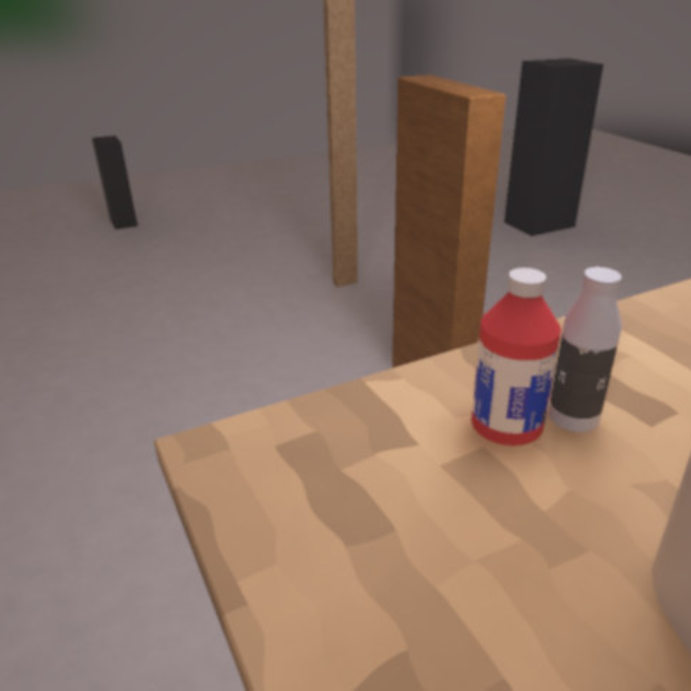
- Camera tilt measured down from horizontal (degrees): 31
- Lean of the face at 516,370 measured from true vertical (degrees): 0
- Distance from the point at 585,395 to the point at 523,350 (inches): 3.6
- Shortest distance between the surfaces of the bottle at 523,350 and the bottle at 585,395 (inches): 0.3
